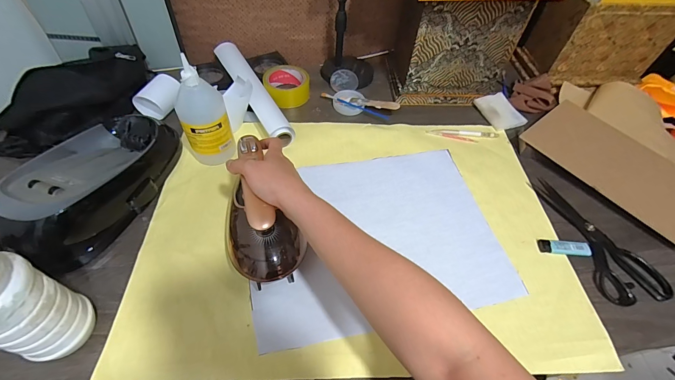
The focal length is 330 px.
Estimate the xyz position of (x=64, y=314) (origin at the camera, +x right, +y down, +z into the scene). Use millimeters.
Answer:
(-309, 141, 370)

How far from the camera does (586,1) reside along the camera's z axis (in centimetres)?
63.3

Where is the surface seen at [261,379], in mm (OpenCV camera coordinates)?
(-93, 234, 404)

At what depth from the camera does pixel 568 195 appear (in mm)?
599

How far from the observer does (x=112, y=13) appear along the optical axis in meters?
0.671

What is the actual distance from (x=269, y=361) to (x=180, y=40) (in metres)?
0.702

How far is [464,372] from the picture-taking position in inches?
10.23

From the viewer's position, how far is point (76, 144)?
53.7 cm

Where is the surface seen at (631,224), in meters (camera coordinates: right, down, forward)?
(0.511, 0.060, 0.569)

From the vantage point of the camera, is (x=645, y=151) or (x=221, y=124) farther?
(x=645, y=151)

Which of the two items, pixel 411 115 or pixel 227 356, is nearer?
pixel 227 356

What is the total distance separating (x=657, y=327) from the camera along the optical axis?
0.470 metres

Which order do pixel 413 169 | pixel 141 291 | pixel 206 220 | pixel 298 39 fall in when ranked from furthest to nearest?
pixel 298 39 > pixel 413 169 > pixel 206 220 > pixel 141 291

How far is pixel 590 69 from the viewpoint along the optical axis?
74.7 cm

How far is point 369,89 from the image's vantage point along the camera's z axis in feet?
2.532

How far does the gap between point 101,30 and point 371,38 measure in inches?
23.40

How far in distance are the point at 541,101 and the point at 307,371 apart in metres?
0.729

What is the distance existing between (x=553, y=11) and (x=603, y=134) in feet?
0.946

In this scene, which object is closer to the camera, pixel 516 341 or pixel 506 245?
pixel 516 341

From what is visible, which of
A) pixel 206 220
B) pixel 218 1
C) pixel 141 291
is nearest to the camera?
pixel 141 291

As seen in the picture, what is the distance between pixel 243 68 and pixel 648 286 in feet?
2.732

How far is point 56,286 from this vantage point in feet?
1.210

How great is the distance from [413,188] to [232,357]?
393 millimetres
